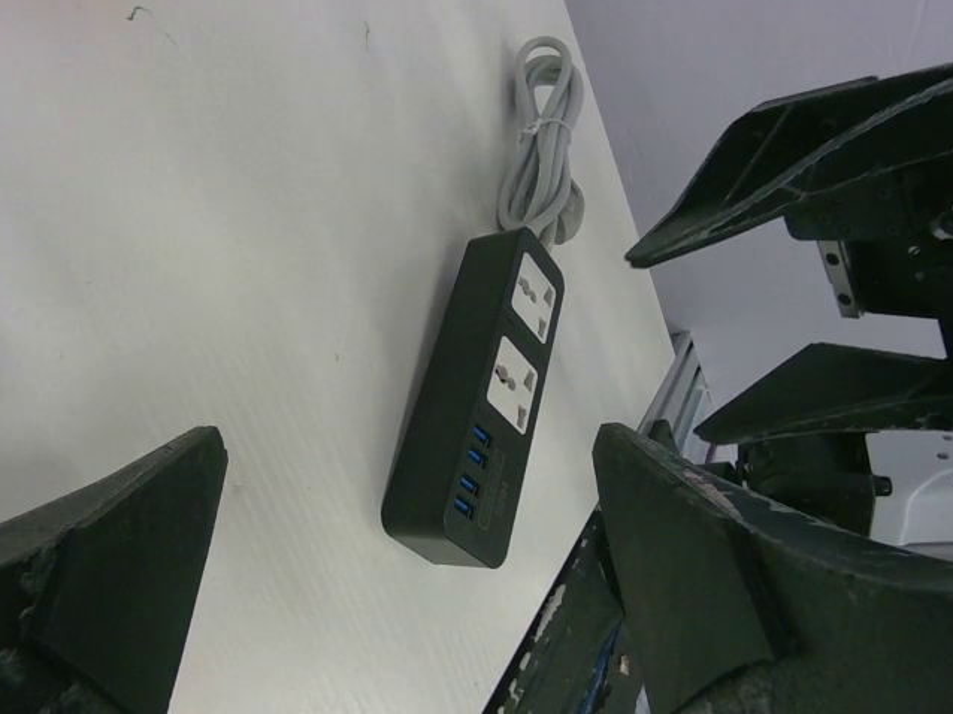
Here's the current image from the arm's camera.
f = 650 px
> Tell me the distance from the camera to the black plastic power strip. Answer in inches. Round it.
10
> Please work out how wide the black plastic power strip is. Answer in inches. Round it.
2
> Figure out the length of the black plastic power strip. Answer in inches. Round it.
6
